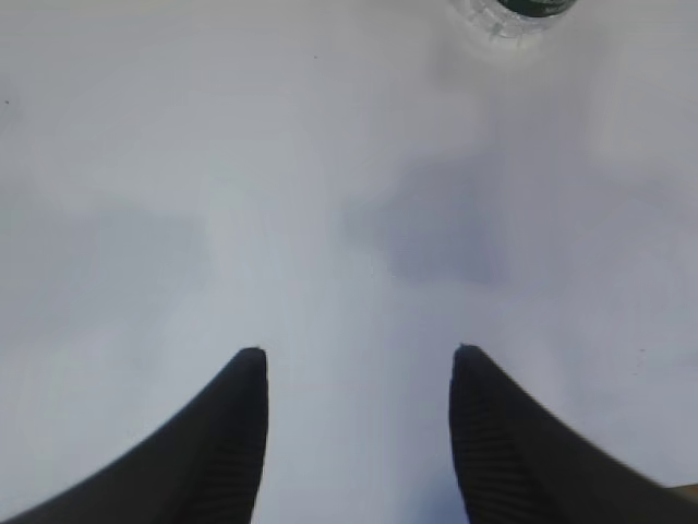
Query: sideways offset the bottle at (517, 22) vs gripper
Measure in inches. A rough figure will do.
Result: From here, 3 in to the right.
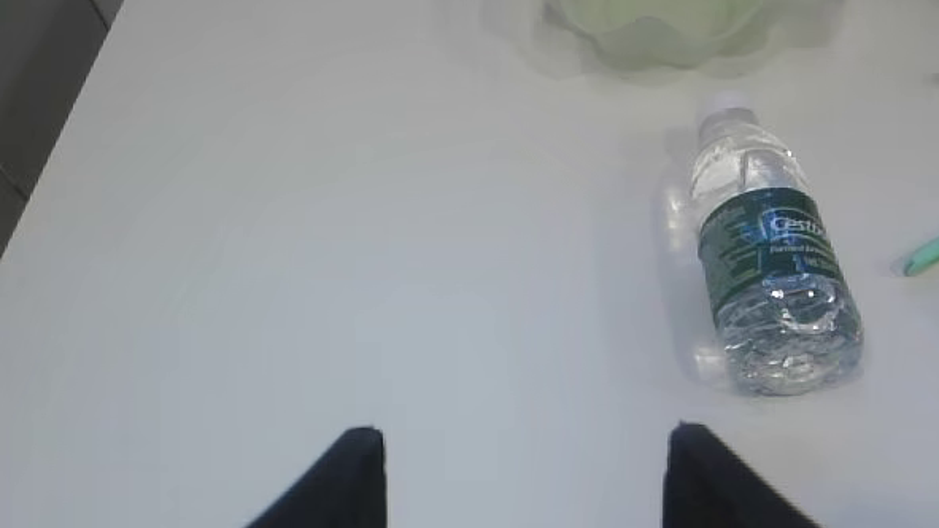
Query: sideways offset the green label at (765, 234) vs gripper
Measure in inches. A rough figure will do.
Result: From here, 4 in to the right.
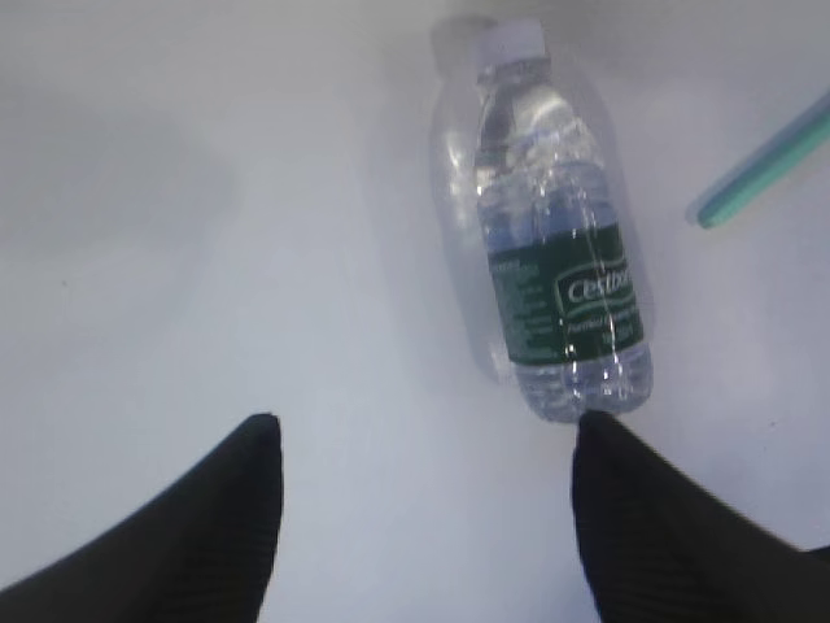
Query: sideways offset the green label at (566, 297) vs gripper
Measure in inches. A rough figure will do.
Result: From here, 2 in to the right.
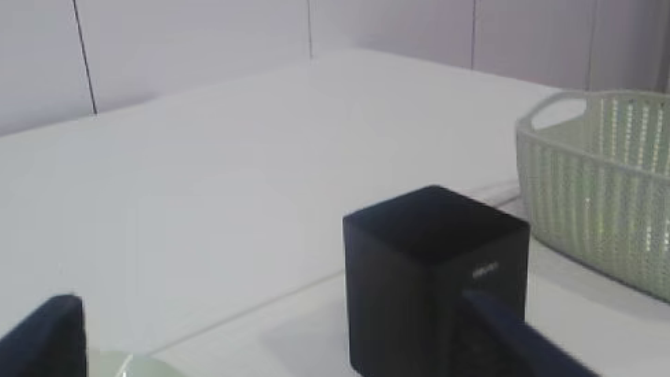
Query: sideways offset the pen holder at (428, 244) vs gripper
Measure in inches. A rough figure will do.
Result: From here, 3 in to the right.
